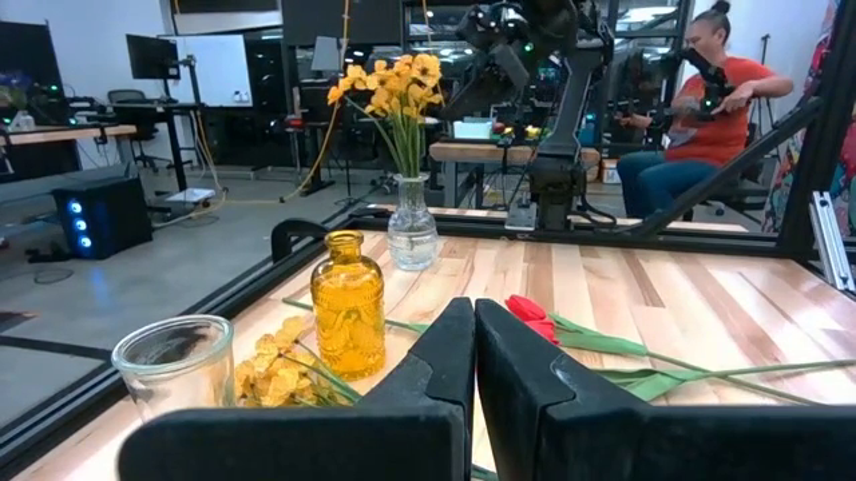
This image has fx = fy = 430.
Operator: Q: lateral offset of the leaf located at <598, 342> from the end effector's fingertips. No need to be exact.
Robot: 16 centimetres to the right.
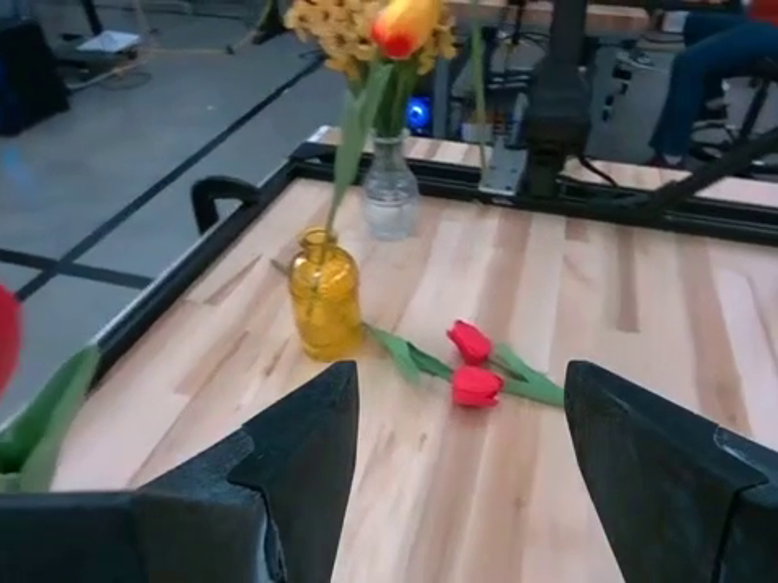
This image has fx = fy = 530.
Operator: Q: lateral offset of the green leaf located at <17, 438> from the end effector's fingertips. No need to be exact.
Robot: 13 centimetres to the left.
